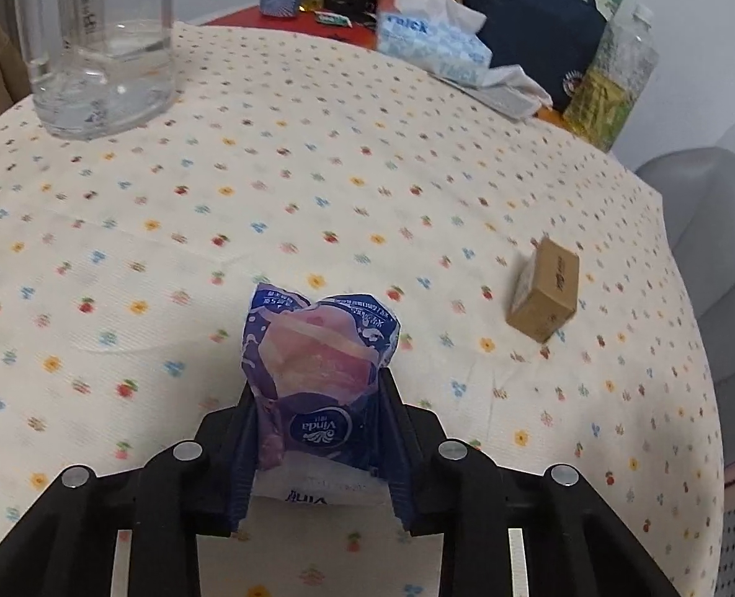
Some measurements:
measured depth of the point at (590,22): 37.4 cm
the point at (203,345) camera distance: 14.3 cm
the point at (363,212) depth estimate: 21.6 cm
farther of the point at (459,135) and the point at (98,371): the point at (459,135)
depth of the point at (45,319): 12.4 cm
the point at (69,97) depth estimate: 17.3 cm
